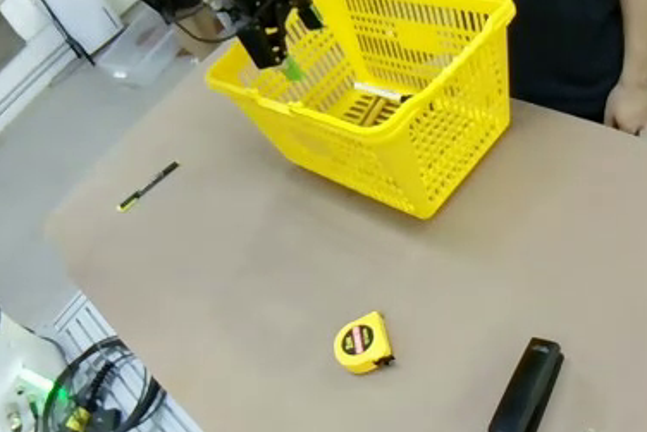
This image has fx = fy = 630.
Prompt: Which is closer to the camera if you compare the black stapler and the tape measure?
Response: black stapler

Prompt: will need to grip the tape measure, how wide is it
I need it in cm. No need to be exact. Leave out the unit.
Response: 6

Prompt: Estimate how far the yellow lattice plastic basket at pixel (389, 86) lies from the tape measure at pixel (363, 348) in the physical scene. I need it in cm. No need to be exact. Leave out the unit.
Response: 45

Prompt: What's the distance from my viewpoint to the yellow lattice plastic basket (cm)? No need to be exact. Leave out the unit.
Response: 93

